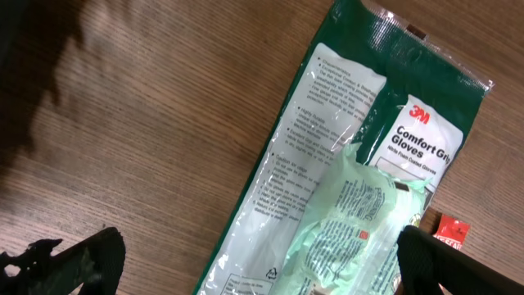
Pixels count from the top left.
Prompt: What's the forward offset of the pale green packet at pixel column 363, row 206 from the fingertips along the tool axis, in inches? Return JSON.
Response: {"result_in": 2.0}

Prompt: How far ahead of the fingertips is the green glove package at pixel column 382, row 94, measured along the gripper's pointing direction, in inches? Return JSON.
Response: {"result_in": 4.2}

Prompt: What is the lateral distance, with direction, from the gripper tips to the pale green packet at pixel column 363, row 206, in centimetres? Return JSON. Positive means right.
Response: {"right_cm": 5.7}

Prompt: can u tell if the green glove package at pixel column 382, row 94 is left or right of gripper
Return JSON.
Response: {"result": "right"}

